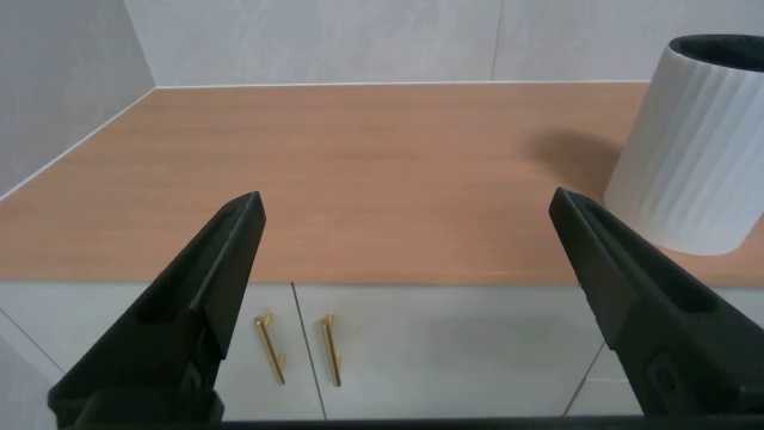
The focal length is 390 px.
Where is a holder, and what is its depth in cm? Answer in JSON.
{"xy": [698, 143], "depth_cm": 37.1}
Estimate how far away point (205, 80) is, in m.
0.906
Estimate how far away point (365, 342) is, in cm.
52.0
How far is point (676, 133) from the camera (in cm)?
38.4
